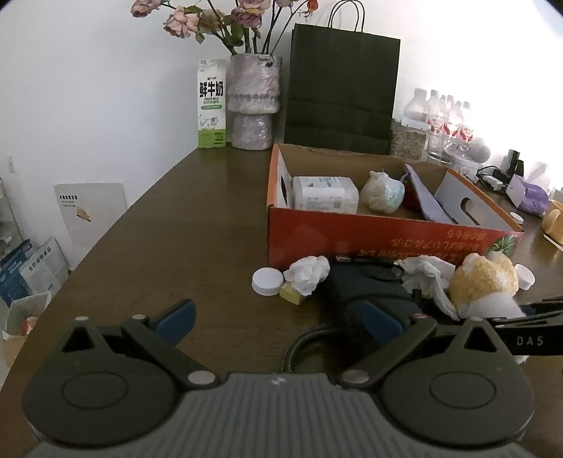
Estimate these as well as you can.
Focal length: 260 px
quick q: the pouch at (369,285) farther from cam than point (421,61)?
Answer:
no
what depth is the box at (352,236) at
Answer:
Roughly 23.2 centimeters from the viewpoint.
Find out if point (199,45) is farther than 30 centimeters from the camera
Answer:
yes
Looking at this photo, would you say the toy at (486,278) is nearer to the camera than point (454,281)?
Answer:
yes
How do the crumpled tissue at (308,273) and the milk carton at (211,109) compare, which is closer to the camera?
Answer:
Closer: the crumpled tissue
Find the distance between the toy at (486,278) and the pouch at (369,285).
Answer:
The distance is about 11.5 centimeters.
